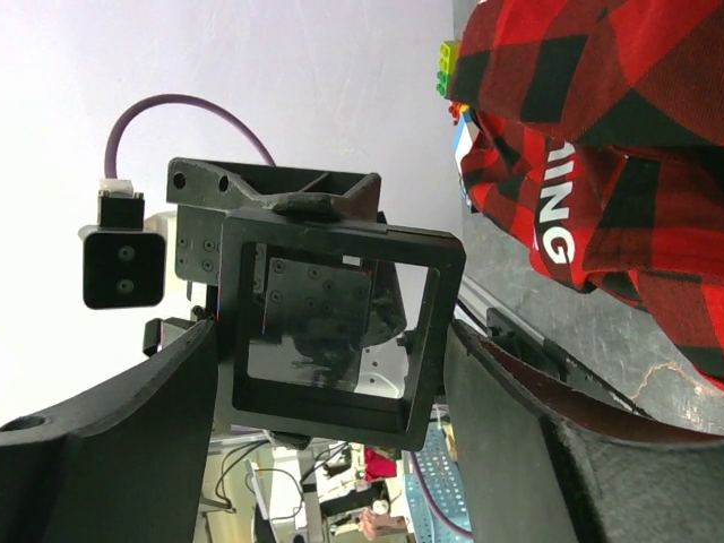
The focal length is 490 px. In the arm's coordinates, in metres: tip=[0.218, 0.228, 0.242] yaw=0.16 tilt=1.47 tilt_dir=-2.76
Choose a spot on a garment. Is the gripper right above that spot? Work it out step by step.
Garment: pixel (662, 212)
Going straight down, the gripper lands at: (339, 327)
Error right in the image ≈ -0.052 m (measured in the arm's xy plane; from this camera angle, the point appears right of the landing spot)
Error up in the image ≈ -0.037 m (measured in the arm's xy plane; from this camera angle, the point appears above the landing spot)
Image right, in the arm's axes = (cos(yaw), sin(yaw)) = (cos(0.16), sin(0.16)) = (0.987, 0.159)
Image up, in the arm's axes = (-sin(yaw), cos(yaw)) = (-0.159, 0.987)
Move = error right * image right + error up * image up = -0.052 * (0.987, 0.159) + (-0.037) * (-0.159, 0.987) = (-0.045, -0.045) m
Goal = tip + move = (0.218, 0.228) + (-0.045, -0.045) = (0.173, 0.183) m
Distance to move = sqrt((-0.045)^2 + (-0.045)^2) = 0.064 m
Lined up (within 0.02 m)? 0.064 >= 0.02, so no
